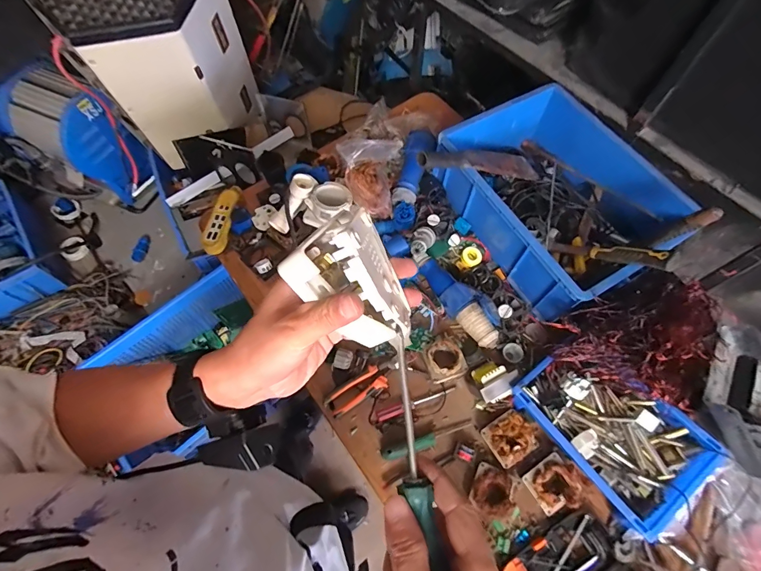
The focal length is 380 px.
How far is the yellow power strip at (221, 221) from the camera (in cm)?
97.4
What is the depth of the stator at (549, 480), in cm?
71.7
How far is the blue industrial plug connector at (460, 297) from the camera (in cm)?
84.7
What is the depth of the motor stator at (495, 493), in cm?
71.8
